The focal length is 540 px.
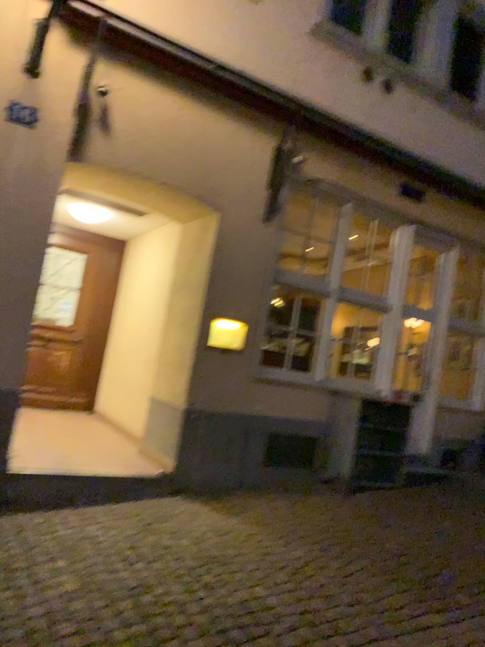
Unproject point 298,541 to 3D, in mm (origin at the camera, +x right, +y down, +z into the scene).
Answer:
(383, 1520, 3646)

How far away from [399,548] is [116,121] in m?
3.88

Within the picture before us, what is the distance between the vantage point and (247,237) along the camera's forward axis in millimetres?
4934

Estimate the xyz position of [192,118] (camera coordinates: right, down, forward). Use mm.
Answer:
(-432, -1721, 4684)

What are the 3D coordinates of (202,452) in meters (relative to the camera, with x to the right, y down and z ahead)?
(-0.35, 1.22, 4.83)

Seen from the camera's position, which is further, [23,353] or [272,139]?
[272,139]

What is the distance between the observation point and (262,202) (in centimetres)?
497

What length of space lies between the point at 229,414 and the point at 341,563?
183 centimetres

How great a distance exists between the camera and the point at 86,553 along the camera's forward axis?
316 cm

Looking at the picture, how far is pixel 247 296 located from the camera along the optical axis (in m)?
4.92

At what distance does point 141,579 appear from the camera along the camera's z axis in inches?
113

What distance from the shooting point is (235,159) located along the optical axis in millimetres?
4867

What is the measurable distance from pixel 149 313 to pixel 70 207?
1196mm

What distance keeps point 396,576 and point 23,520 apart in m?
2.30

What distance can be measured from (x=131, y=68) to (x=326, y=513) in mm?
3968

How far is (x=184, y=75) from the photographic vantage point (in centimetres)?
459

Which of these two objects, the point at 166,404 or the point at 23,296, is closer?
the point at 23,296

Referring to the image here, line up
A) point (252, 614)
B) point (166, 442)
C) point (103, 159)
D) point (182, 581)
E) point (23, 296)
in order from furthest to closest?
point (166, 442)
point (103, 159)
point (23, 296)
point (182, 581)
point (252, 614)

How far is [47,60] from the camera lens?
4.07 m

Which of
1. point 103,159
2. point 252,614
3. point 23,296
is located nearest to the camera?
point 252,614

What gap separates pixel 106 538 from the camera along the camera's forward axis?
338cm

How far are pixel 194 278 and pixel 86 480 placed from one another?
6.35 ft

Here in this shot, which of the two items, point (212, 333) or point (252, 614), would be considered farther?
point (212, 333)
